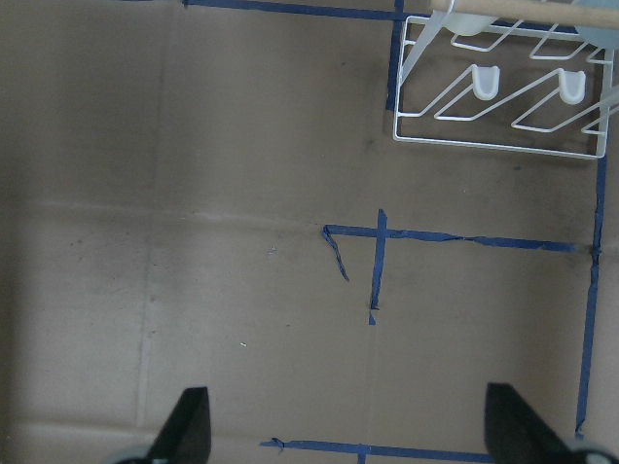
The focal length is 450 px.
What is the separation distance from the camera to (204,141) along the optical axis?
0.498m

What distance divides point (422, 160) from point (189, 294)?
296mm

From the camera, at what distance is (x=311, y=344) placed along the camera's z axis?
49.9cm

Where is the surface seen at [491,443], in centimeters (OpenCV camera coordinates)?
(5.7, 6.6, 14.1)

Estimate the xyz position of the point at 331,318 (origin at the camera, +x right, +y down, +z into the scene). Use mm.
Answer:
(24, 96, 499)

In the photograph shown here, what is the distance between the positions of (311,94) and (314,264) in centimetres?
18.6

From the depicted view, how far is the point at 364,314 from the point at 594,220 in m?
0.274

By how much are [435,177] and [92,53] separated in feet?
1.314

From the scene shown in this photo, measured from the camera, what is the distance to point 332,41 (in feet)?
1.629

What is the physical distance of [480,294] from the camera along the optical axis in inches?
19.61

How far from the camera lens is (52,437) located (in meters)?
0.501

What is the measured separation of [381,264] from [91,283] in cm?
32.0

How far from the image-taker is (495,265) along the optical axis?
0.498m

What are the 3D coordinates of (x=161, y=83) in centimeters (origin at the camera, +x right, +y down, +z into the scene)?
(-16.3, -16.3, 49.7)

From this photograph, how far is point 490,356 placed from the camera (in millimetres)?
499

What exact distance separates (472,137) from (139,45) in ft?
1.244

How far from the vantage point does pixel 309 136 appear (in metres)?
0.498

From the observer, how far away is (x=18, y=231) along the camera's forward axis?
499 millimetres
